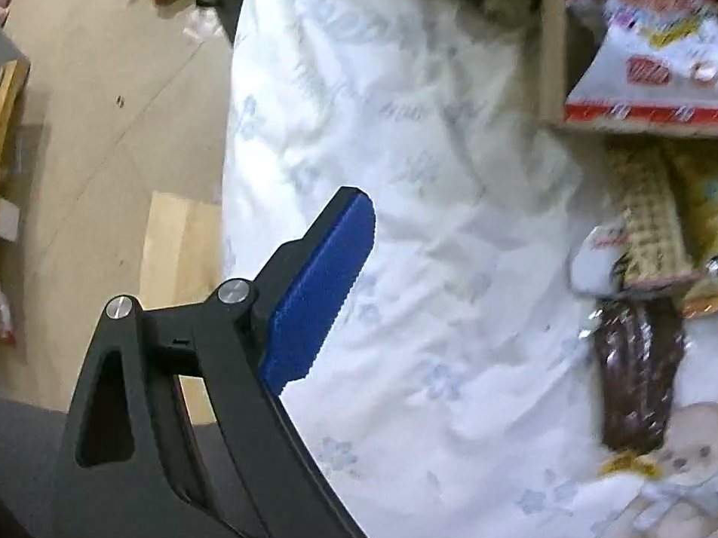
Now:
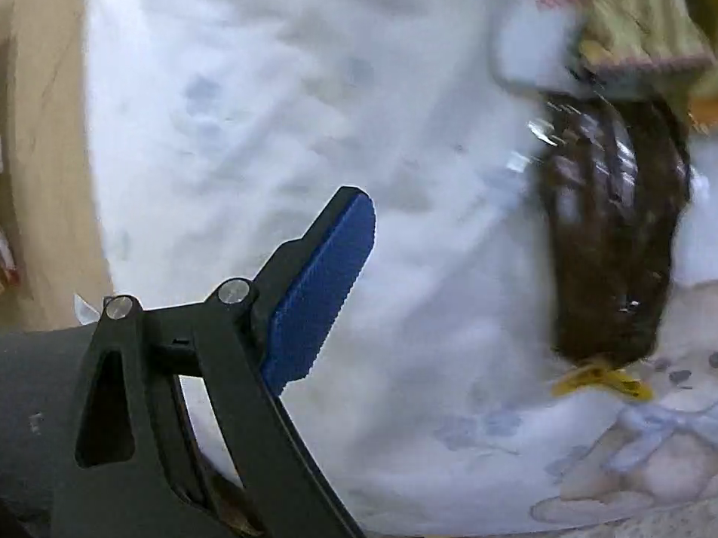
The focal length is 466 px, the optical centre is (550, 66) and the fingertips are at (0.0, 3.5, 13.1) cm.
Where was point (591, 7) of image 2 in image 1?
[628, 249]
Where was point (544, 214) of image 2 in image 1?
[598, 364]
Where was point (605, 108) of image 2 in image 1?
[634, 304]
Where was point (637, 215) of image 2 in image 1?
[653, 364]
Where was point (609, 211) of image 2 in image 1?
[636, 361]
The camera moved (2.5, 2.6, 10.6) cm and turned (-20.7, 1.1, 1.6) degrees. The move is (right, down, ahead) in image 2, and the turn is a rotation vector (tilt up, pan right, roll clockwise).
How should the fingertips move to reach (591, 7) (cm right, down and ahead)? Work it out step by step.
Same point in image 1: (628, 249)
Lens distortion: too large to triangulate
Depth ~ 14.1 cm
Right of the camera = (x - centre x) * depth / focal length = (591 - 550) * 14.1 / 466 = 1.2 cm
Down from the camera = (y - centre y) * depth / focal length = (7 - 66) * 14.1 / 466 = -1.8 cm
From the fingertips = (right, down, depth) - fingertips = (1.2, -1.8, 14.1) - (0.0, 3.5, 13.1) = (1.2, -5.3, 1.0) cm
Between the fingers? no
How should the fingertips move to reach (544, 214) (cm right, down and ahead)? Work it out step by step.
Same point in image 1: (598, 364)
Lens distortion: too large to triangulate
Depth ~ 14.1 cm
Right of the camera = (x - centre x) * depth / focal length = (544 - 550) * 14.1 / 466 = -0.2 cm
Down from the camera = (y - centre y) * depth / focal length = (214 - 66) * 14.1 / 466 = 4.5 cm
From the fingertips = (right, down, depth) - fingertips = (-0.2, 4.5, 14.1) - (0.0, 3.5, 13.1) = (-0.2, 1.0, 1.0) cm
Between the fingers? maybe
